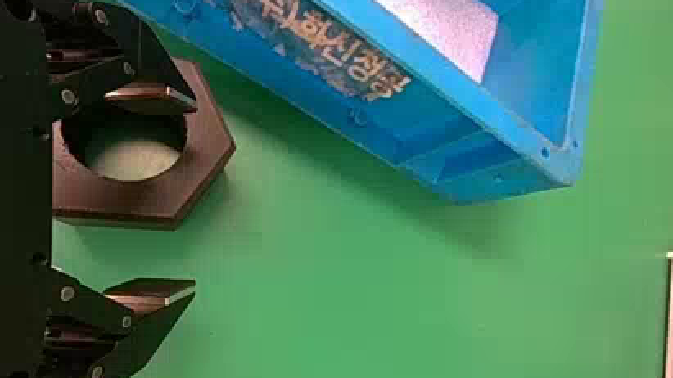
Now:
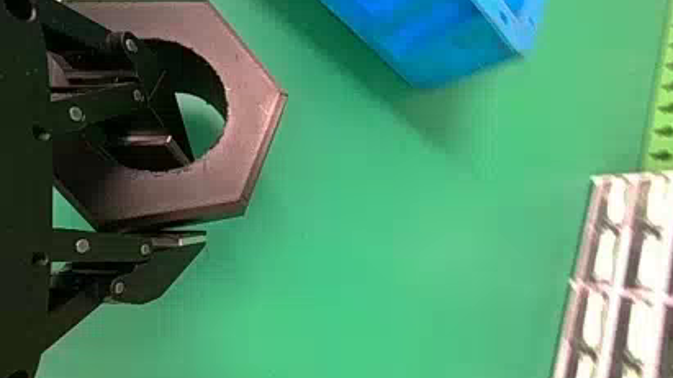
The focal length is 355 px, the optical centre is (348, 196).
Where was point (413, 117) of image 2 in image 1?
[455, 231]
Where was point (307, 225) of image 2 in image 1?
[351, 370]
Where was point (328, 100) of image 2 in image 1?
[365, 234]
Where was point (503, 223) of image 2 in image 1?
[566, 326]
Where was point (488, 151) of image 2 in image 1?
[540, 249]
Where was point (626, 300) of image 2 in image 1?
out of view
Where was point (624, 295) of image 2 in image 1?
out of view
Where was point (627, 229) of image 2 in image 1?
out of view
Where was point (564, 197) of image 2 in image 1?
[633, 282]
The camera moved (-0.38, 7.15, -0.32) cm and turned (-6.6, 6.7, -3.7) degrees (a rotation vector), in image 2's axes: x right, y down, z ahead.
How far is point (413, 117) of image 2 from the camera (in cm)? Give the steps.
In image 1: (455, 231)
Lens distortion: small
Without the rotation = (455, 231) rotated by (6.6, -6.7, 3.7) degrees = (410, 195)
Parallax in y = 195 - 117 = 78 px
Pixels from centre = 195 - 196 = -1 px
Depth = (focal length * move down - pixels from centre * move ahead) / parallax = (355 * 7.15 - (-1) * (-0.32)) / 78 = (2538.25 - 0.32) / 78 = 2537.93 / 78 = 32.5 cm
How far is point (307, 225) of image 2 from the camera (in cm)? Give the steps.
In image 1: (351, 370)
Lens distortion: small
Without the rotation = (351, 370) rotated by (6.6, -6.7, 3.7) degrees = (301, 321)
Parallax in y = 321 - 225 = 96 px
Pixels from centre = 321 - 196 = 125 px
Depth = (focal length * move down - pixels from centre * move ahead) / parallax = (355 * 7.15 - 125 * (-0.32)) / 96 = (2538.25 - (-40)) / 96 = 2578.25 / 96 = 26.9 cm
